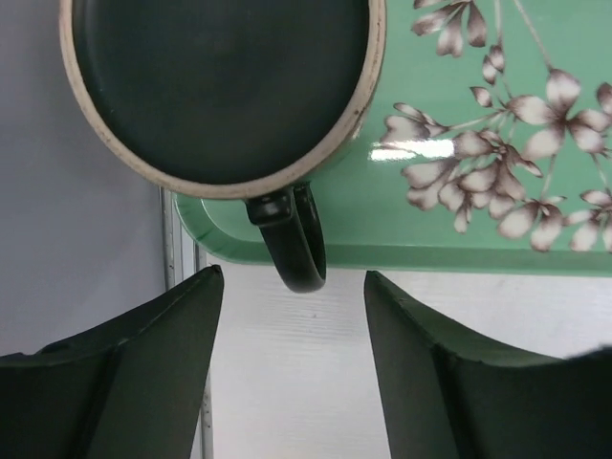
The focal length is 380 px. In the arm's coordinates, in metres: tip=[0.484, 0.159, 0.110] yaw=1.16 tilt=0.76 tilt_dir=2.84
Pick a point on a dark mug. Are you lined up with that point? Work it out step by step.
Dark mug: pixel (221, 86)
Going straight down, the gripper lands at: (294, 272)
Offset right in the image ~ -0.020 m
Offset up in the image ~ 0.068 m
Image right, in the arm's axes = (cos(yaw), sin(yaw)) = (cos(1.16), sin(1.16)) = (0.399, 0.917)
Image up, in the arm's axes = (-sin(yaw), cos(yaw)) = (-0.917, 0.399)
Move = offset right * image right + offset up * image up = -0.020 * (0.399, 0.917) + 0.068 * (-0.917, 0.399) = (-0.070, 0.009) m
Target = tip + move = (0.484, 0.159) + (-0.070, 0.009) = (0.414, 0.168) m
Distance to move = sqrt((-0.070)**2 + 0.009**2) = 0.071 m
Lined up (within 0.02 m)? 0.071 >= 0.02, so no
